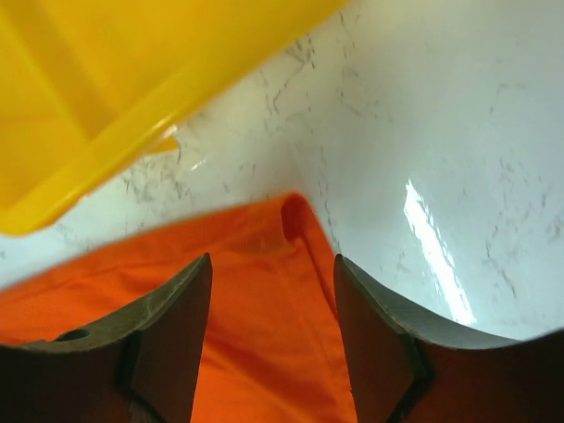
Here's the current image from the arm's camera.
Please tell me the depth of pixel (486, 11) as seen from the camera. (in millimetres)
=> About 140 millimetres
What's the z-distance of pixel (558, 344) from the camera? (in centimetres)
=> About 3.6 centimetres
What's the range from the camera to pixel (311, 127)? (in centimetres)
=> About 16.3 centimetres
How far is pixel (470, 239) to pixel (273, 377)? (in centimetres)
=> About 12.2 centimetres
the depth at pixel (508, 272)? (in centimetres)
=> About 16.2 centimetres
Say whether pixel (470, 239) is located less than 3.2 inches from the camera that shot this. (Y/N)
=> N
